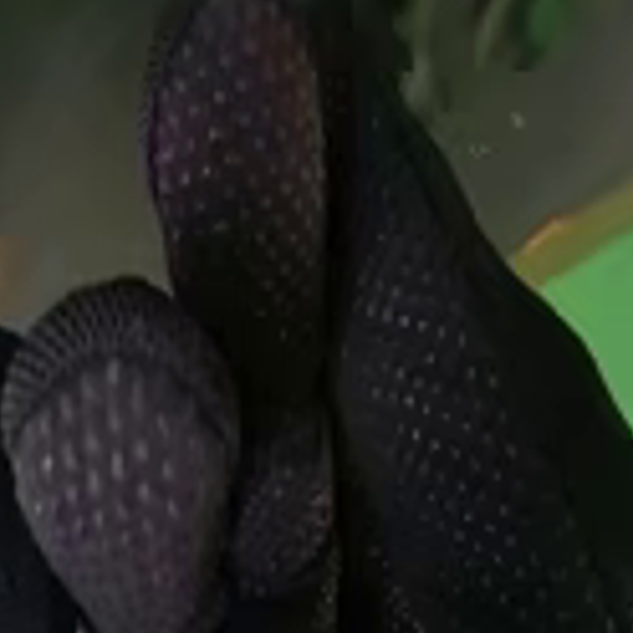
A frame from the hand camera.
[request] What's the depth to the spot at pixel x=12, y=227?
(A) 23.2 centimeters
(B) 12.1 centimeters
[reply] B
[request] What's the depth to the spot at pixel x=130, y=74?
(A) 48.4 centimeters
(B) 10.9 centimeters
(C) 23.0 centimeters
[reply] B
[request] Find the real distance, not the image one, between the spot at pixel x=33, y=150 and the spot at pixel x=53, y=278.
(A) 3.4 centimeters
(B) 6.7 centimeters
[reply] A
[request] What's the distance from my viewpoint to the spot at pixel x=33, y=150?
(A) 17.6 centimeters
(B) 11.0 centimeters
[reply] B
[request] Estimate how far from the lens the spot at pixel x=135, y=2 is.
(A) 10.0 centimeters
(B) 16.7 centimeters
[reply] A
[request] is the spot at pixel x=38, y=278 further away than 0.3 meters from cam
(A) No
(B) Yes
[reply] A
